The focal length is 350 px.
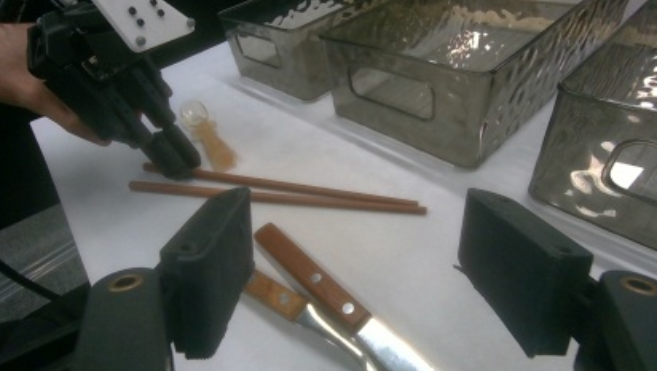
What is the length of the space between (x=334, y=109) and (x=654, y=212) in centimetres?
25.3

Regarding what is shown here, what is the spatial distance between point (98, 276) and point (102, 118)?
0.112m

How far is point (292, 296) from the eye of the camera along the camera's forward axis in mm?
181

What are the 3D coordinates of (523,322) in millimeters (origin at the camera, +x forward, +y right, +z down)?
(75, 42, 30)

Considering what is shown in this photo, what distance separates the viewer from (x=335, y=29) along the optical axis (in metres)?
0.301

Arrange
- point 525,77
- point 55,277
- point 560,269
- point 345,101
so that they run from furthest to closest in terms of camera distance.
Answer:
point 55,277 → point 345,101 → point 525,77 → point 560,269

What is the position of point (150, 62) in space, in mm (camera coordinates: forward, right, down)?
(280, -146, -101)

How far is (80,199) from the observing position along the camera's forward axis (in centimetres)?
30.8

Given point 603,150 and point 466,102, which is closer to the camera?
point 603,150

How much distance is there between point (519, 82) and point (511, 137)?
5.3 cm

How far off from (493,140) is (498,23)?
0.261 meters

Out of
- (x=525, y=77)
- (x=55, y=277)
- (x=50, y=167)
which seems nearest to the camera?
(x=525, y=77)

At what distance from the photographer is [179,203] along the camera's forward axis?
0.283 metres

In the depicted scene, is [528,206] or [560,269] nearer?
[560,269]

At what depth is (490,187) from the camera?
9.44 inches

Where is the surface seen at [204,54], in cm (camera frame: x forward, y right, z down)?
(52.9, -19.0, -20.1)

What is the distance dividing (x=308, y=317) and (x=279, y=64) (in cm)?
27.3

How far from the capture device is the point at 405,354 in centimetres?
15.9

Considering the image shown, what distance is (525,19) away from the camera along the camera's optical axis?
40.5 cm

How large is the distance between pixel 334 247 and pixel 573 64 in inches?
10.23

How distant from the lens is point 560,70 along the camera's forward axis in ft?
0.925

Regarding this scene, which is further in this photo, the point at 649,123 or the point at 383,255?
the point at 383,255

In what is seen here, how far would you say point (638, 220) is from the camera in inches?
7.04
